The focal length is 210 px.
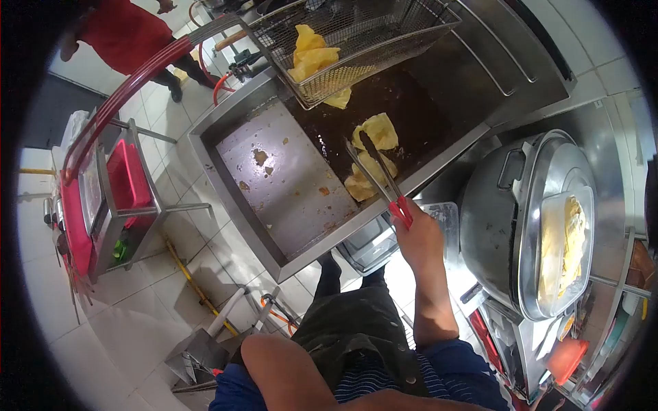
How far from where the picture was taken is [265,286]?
4.378 ft

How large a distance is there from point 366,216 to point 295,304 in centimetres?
122.9

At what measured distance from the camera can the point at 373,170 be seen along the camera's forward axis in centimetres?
50.7

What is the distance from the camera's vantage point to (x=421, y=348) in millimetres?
300

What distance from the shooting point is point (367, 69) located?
1.118 ft

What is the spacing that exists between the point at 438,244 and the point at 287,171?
346 mm

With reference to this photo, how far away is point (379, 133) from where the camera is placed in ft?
1.70

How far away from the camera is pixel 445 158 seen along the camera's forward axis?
0.40m

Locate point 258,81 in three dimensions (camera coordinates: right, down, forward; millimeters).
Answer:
(-177, -272, 370)

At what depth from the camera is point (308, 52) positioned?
10.63 inches

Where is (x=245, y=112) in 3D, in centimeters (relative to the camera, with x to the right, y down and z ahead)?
(-22.8, -22.8, 43.0)

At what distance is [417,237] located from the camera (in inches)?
11.48

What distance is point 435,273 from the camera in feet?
0.91

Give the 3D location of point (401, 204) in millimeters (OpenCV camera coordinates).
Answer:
(109, -7, 368)
